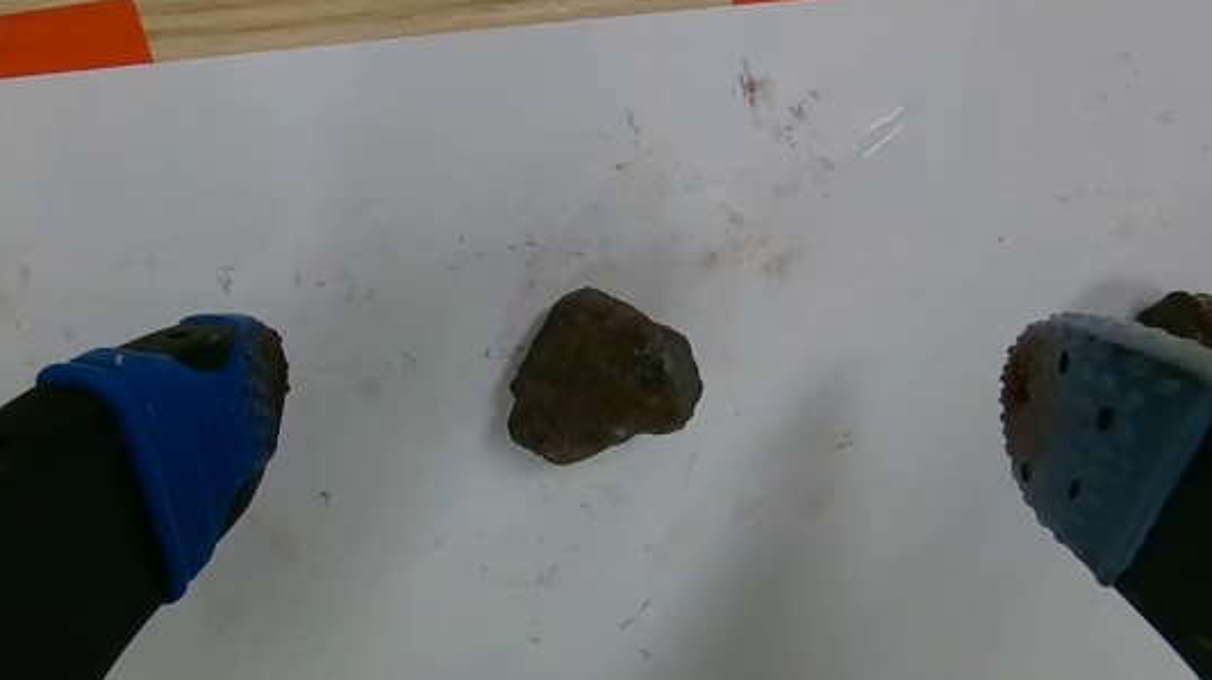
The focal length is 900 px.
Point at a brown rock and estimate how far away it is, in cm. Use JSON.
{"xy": [610, 376], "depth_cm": 12.6}
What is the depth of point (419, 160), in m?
0.128
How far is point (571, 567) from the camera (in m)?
0.153
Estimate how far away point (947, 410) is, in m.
0.162
